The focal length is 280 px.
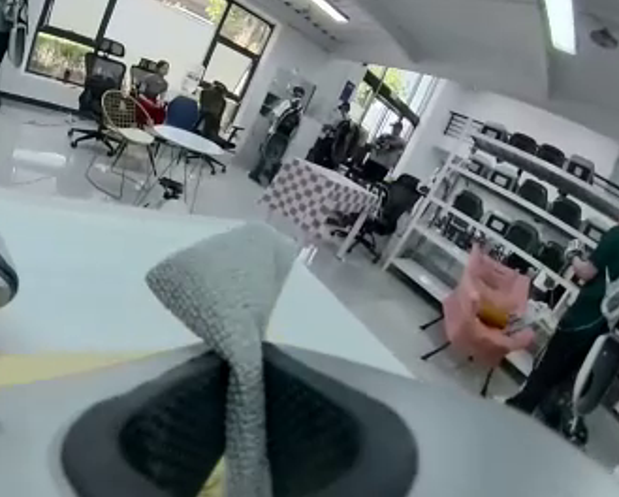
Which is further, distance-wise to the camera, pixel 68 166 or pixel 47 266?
pixel 68 166

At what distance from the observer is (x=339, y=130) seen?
5.321 metres

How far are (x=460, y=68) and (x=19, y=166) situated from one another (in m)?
5.271

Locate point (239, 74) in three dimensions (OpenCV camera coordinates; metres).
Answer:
(-1.122, -3.023, 4.253)

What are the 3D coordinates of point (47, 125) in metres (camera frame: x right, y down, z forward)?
(-2.985, -1.353, 2.204)

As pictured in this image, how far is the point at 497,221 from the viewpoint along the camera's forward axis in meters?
2.968

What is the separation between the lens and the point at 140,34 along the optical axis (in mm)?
2962

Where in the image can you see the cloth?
[224, 279]

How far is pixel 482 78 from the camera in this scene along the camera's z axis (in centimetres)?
326.6

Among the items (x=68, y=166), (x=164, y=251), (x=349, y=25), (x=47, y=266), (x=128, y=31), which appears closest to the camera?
(x=47, y=266)

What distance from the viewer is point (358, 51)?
4.465 metres

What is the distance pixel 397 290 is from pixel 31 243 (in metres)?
3.316

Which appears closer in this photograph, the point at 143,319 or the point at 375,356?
the point at 143,319

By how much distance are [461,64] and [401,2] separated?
1.364m

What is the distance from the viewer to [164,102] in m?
3.343

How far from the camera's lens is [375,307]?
2630 mm

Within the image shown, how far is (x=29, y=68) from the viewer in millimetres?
2250

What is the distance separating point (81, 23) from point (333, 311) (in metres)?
4.886
